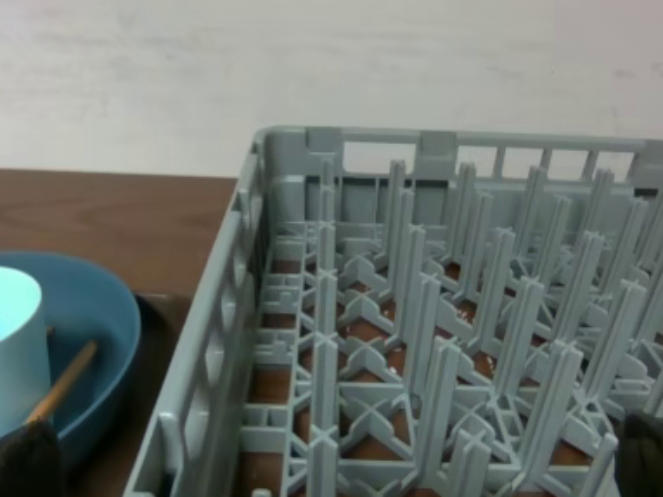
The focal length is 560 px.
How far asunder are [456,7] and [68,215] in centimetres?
41.7

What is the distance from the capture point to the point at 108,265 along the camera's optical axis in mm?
458

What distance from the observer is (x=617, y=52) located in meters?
0.55

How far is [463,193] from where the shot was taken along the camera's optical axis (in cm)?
46.3

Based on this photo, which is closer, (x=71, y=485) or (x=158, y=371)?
(x=71, y=485)

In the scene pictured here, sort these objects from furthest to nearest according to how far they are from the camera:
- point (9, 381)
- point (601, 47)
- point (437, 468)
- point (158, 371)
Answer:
point (601, 47) > point (158, 371) > point (437, 468) > point (9, 381)

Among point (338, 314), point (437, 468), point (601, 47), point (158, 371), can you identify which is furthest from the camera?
point (601, 47)

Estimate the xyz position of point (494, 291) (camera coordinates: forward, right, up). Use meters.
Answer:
(0.359, 0.104, -0.028)

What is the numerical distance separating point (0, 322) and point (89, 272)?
7.8 centimetres

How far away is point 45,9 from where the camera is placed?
54.3 centimetres

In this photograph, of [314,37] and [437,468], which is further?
[314,37]

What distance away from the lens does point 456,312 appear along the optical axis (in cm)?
38.9

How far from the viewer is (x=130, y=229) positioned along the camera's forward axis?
1.684 ft

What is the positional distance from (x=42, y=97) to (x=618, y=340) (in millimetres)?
576

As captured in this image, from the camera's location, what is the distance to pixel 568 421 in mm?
303

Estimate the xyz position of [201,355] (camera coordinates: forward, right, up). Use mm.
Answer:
(225, -52, -43)

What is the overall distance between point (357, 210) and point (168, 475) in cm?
32.8

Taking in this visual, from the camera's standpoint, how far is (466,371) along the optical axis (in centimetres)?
33.8

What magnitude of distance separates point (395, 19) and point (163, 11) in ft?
0.73

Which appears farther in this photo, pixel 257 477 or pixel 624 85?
pixel 624 85

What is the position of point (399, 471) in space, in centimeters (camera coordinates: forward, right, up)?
(27.3, 3.3, -10.9)

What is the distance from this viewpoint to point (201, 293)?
0.25 meters

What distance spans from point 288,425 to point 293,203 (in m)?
0.22
